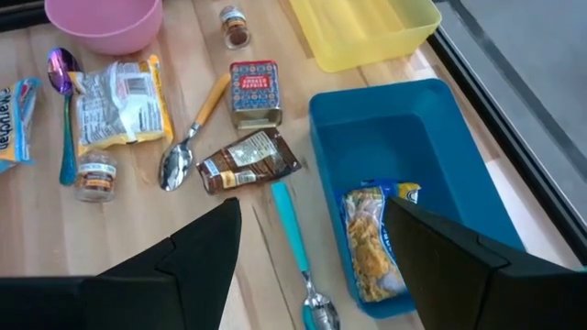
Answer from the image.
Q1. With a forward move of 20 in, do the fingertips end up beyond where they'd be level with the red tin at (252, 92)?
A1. yes

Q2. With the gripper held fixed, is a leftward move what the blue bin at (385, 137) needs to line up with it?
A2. yes

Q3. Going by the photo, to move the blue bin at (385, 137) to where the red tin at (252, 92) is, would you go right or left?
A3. left

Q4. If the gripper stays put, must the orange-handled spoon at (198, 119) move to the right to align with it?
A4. yes

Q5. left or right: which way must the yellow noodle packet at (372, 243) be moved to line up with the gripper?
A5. left

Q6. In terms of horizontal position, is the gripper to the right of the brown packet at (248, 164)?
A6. yes

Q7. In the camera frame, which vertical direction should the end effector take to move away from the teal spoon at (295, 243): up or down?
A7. up

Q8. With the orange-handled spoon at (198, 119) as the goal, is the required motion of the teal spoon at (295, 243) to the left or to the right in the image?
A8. left

